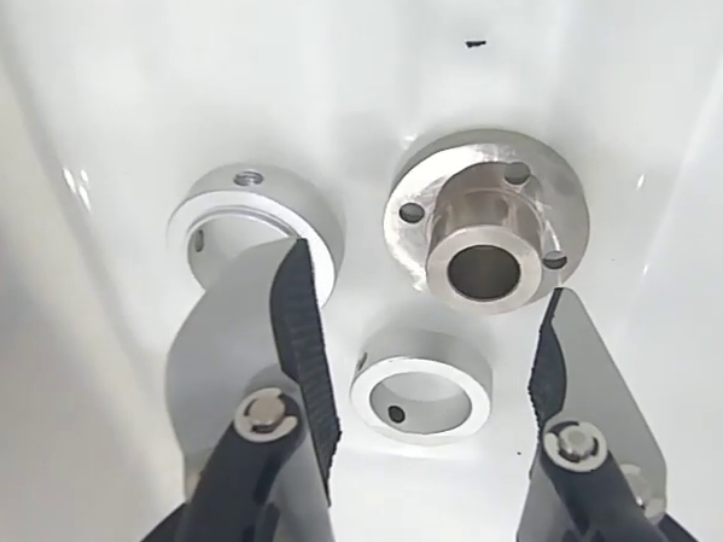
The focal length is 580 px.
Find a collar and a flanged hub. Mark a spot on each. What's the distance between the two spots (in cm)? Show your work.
Collar: pixel (252, 227), depth ≈ 17.0 cm
Flanged hub: pixel (485, 227), depth ≈ 13.8 cm
Offset across the image ≈ 6.5 cm
Depth offset = 17.0 - 13.8 = 3.2 cm
Distance = √(offset across the image² + depth offset²) = √(6.5² + 3.2²) = 7.2 cm
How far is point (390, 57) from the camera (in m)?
0.14
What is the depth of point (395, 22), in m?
0.13
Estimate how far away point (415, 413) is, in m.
0.22
